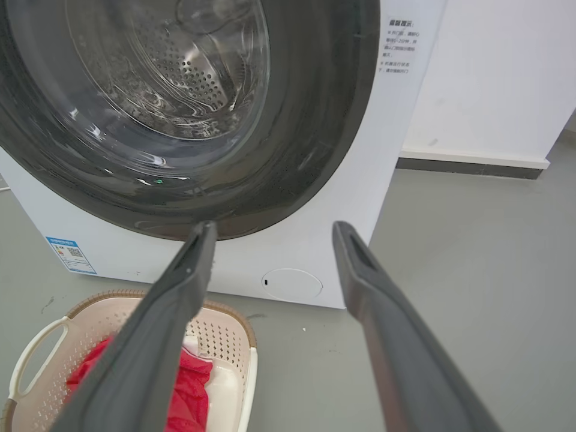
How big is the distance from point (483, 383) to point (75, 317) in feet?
2.286

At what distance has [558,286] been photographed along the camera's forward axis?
2.280ft

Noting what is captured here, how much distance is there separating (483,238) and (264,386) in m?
0.668

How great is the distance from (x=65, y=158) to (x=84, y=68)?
0.412ft

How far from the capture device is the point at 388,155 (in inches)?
14.06

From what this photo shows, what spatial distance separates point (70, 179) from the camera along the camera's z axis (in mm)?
403

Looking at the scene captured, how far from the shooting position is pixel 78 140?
1.258ft

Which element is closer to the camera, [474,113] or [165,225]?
[165,225]

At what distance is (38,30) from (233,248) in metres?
0.391

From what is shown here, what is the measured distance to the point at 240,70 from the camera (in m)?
0.345

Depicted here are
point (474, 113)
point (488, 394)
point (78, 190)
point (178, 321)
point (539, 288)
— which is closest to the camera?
point (178, 321)

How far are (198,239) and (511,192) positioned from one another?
1.130 meters

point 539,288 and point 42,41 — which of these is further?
point 539,288

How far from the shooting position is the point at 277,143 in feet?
1.086

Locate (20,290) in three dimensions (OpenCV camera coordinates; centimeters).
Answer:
(-62.2, 17.3, 63.1)

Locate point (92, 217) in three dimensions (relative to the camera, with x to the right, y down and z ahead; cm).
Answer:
(-34.7, 0.2, 49.7)

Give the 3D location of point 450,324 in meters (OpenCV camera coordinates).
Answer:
(0.327, 0.220, 0.615)

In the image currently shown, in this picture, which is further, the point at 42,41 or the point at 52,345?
the point at 52,345

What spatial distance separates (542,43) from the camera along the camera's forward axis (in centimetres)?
76.7

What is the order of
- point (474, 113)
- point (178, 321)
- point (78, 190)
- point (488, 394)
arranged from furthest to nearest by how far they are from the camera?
point (474, 113) → point (488, 394) → point (78, 190) → point (178, 321)

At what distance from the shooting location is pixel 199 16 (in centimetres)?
31.8

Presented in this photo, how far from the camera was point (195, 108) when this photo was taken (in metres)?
0.395

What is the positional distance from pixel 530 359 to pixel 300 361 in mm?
433
